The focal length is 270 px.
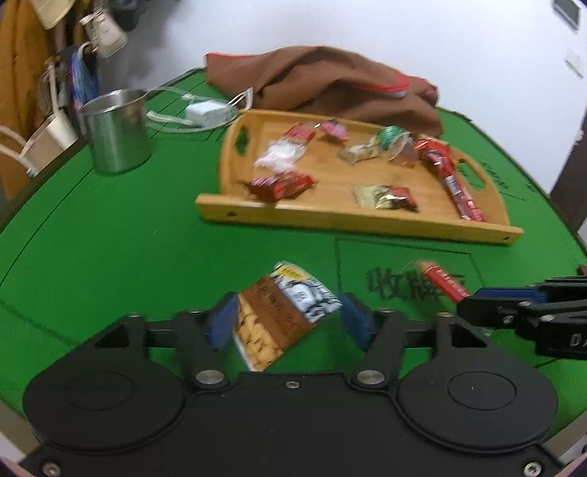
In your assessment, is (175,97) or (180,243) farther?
(175,97)

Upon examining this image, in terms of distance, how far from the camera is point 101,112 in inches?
9.27

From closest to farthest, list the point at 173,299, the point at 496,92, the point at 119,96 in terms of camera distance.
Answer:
the point at 173,299, the point at 119,96, the point at 496,92

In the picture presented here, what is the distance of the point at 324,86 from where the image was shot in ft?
1.25

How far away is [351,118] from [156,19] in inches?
32.30

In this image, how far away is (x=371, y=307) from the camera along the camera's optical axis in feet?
0.65

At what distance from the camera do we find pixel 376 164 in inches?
13.84

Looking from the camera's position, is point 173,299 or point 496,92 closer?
point 173,299

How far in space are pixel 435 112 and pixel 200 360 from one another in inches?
20.87

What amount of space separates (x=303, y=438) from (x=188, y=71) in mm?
970

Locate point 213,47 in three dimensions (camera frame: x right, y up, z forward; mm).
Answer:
(-265, 619, 742)

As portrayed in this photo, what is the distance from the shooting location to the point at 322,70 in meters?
0.39

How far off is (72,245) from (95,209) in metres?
0.06

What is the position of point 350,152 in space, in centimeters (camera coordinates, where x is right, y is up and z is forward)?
(7.6, 10.3, 34.1)

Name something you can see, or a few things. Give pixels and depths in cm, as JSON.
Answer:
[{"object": "biscuit", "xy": [282, 318], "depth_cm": 14.9}, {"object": "steel cup", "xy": [115, 130], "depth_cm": 25.9}, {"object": "brown cloth bag", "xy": [330, 80], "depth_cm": 37.4}, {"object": "wooden tray", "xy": [330, 216], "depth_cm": 23.9}]

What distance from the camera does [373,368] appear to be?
0.207 feet

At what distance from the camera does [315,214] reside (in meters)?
0.24

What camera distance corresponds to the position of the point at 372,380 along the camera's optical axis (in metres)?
0.06
